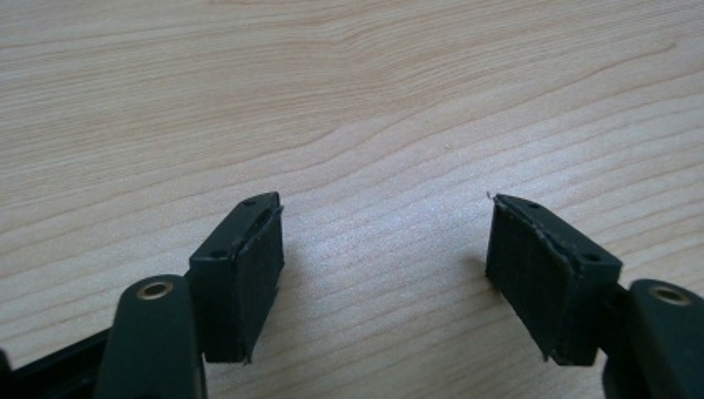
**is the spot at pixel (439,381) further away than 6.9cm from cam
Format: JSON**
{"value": true}

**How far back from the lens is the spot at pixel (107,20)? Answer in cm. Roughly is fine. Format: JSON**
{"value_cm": 17}

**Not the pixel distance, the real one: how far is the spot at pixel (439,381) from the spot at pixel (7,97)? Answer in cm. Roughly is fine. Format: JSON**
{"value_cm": 19}

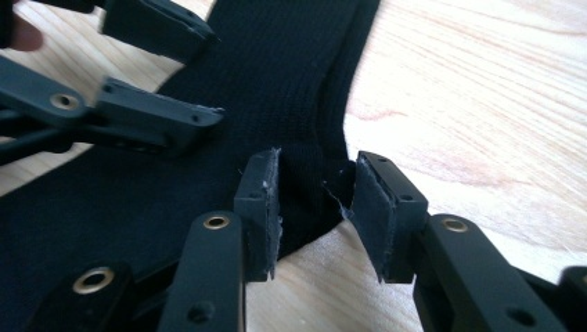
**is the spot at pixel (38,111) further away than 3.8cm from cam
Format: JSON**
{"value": true}

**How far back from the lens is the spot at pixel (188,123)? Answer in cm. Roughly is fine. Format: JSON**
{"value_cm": 9}

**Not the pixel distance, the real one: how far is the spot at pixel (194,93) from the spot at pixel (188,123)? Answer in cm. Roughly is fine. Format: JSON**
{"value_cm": 4}

